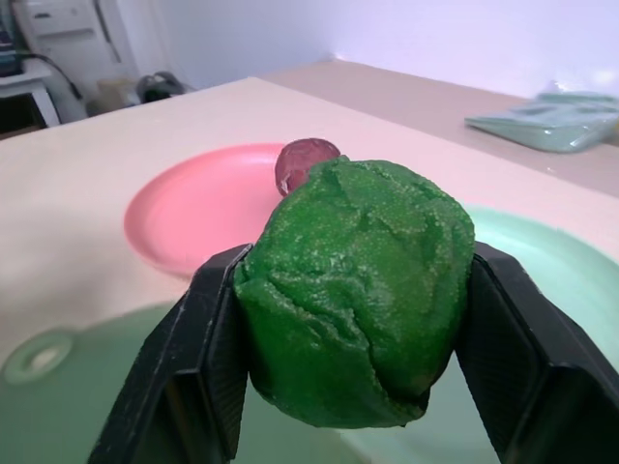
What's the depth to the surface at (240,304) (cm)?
7.3 cm

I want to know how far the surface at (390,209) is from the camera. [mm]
74 mm

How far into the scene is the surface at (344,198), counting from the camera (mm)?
76 mm

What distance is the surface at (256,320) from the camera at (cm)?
7.1 cm

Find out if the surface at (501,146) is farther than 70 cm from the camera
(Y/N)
N

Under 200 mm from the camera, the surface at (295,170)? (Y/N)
N

